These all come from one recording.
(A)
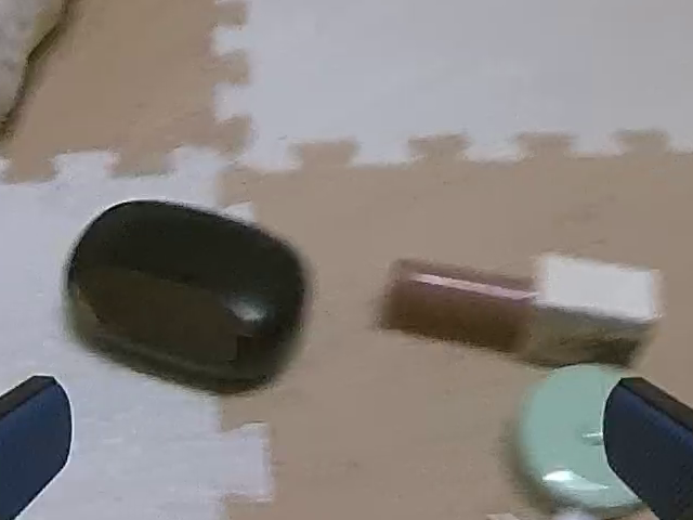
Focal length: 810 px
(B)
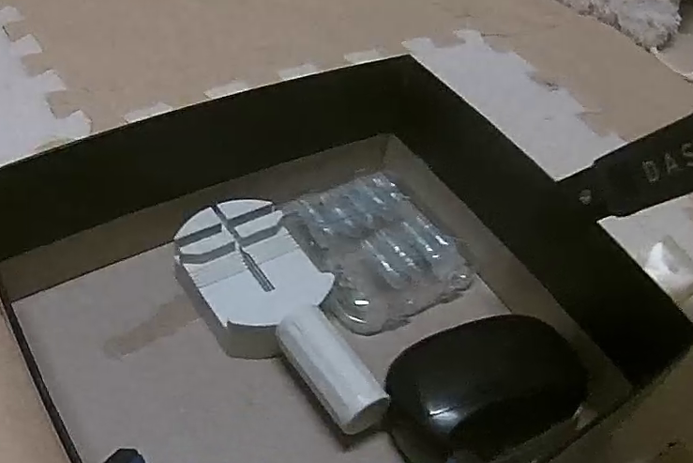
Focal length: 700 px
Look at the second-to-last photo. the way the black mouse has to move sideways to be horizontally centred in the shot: right.
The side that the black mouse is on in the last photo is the right.
